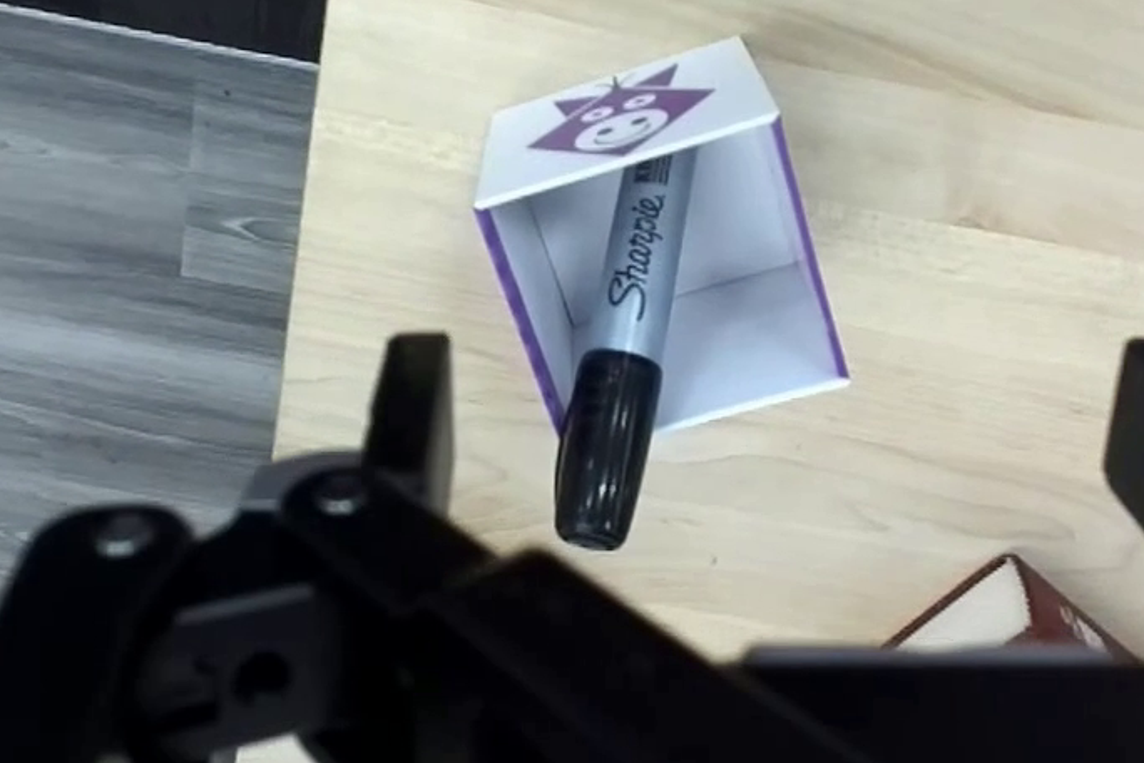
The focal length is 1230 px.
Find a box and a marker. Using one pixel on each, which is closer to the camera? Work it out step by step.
Box: pixel (753, 332), depth ~ 36.7 cm
Marker: pixel (611, 412), depth ~ 31.8 cm
Depths: 31.8 < 36.7
Answer: marker
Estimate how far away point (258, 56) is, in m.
1.239
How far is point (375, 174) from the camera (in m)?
0.392
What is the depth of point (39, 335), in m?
1.375
